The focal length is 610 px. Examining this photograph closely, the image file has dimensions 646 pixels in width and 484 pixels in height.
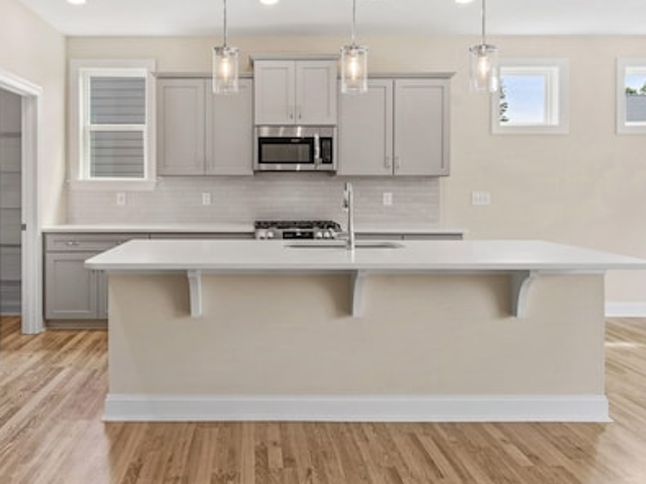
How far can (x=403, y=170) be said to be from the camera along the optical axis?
557 cm

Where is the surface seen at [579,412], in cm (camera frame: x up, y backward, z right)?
(-90, -347, 134)

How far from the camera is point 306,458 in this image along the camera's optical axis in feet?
9.31

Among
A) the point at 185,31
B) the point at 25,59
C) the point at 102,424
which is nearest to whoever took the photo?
the point at 102,424

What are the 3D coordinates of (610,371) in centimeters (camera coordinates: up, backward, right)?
(-85, -435, 189)

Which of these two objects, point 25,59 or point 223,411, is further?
point 25,59

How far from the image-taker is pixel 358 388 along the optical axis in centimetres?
335

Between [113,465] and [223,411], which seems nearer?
[113,465]

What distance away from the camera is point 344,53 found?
3159 mm

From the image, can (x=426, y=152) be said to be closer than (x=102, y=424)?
No

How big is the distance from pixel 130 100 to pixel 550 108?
4.09 meters

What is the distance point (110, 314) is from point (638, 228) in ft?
16.8

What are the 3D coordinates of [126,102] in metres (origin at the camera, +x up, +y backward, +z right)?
(1.37, -5.72, -1.93)

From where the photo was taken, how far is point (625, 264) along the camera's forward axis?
9.94 ft

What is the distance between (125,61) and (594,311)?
4479mm

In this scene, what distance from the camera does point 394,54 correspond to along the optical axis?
582cm

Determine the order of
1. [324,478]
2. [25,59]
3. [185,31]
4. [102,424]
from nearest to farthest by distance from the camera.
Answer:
[324,478], [102,424], [25,59], [185,31]

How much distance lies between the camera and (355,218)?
584 centimetres

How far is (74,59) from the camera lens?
5.54 metres

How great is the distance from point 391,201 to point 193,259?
3265 millimetres

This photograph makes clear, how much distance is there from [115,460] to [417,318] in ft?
5.53

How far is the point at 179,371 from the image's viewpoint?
3237 millimetres

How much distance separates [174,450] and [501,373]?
5.79ft
